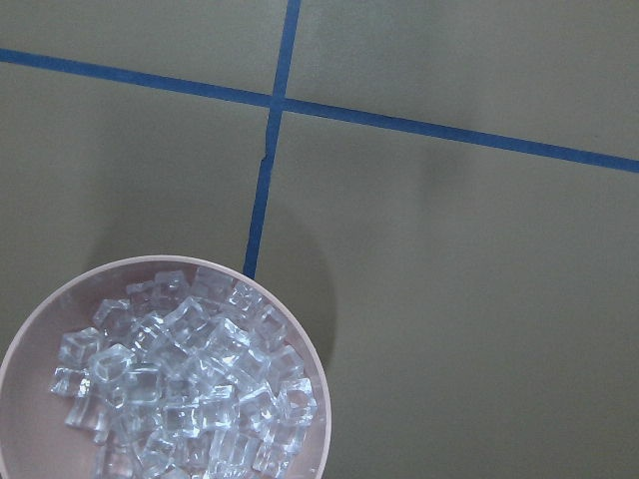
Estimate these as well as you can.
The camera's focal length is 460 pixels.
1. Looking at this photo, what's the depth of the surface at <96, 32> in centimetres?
36.0 cm
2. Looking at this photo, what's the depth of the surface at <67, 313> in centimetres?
29.8 cm
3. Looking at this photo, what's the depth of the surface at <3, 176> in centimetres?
36.1 cm
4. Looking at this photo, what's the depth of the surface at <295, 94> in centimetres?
36.8 cm
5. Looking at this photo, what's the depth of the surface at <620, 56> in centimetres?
37.7 cm
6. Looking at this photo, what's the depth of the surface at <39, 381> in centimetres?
30.4 cm
